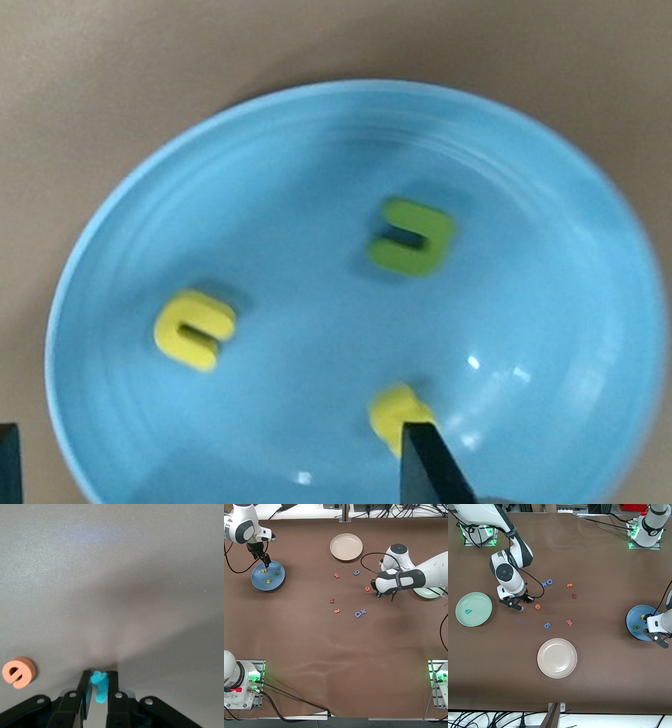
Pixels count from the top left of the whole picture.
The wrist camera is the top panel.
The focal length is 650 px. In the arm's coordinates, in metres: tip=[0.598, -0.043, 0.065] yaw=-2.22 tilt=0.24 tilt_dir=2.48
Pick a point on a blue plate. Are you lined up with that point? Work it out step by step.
Blue plate: at (516, 287)
Where the gripper would land: (222, 329)
Gap right in the picture ≈ 0.098 m
Gap up in the picture ≈ 0.009 m
Picture right, in the arm's axes = (cos(yaw), sin(yaw)) = (cos(-2.22), sin(-2.22)) = (-0.605, -0.797)
Picture up, in the arm's axes = (-sin(yaw), cos(yaw)) = (0.797, -0.605)
Move = gap right × picture right + gap up × picture up = 0.098 × (-0.605, -0.797) + 0.009 × (0.797, -0.605) = (-0.052, -0.084) m
Goal = tip + move = (0.598, -0.043) + (-0.052, -0.084) = (0.546, -0.127) m
Distance to move = √((-0.052)² + (-0.084)²) = 0.099 m
Lined up (within 0.02 m)? 0.099 ≥ 0.02, so no
